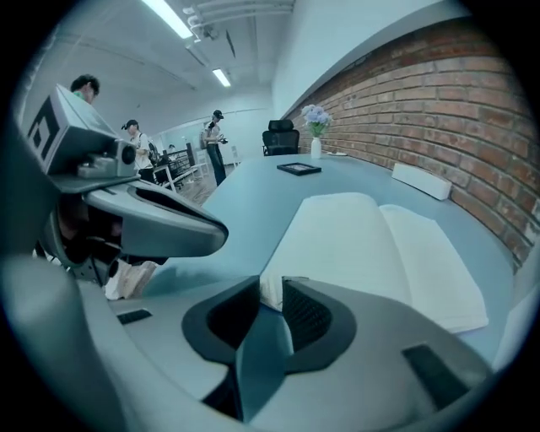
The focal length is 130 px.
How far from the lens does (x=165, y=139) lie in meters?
3.612

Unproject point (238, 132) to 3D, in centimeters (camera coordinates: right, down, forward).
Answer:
(-124.7, -309.8, 393.8)

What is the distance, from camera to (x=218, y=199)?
0.301m

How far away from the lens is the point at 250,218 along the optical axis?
0.216 meters

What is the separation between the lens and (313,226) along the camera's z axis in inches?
6.79

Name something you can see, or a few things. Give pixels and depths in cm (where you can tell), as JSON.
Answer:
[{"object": "long white box", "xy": [422, 180]}, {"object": "black chair", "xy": [281, 135], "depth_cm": 158.4}, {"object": "open notebook", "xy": [380, 245], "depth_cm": 12.6}, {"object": "brick wall", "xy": [422, 100]}]

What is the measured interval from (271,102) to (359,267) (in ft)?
17.331

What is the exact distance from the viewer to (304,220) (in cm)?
18.8

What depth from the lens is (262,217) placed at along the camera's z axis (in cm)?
21.7

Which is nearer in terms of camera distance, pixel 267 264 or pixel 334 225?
pixel 267 264

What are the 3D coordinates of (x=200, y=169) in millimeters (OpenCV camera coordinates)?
(-2430, -1653, 3740)

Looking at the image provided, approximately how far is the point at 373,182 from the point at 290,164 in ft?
1.112

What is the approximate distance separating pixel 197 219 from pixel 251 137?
4963 mm

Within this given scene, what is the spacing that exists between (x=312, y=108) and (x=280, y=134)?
118.6 centimetres

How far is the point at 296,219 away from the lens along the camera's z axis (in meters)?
0.195

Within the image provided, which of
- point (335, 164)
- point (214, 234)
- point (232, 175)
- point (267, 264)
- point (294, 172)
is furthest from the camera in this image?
point (335, 164)

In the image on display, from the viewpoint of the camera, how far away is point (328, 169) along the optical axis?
1.573 feet

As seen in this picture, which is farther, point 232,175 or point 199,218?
point 232,175
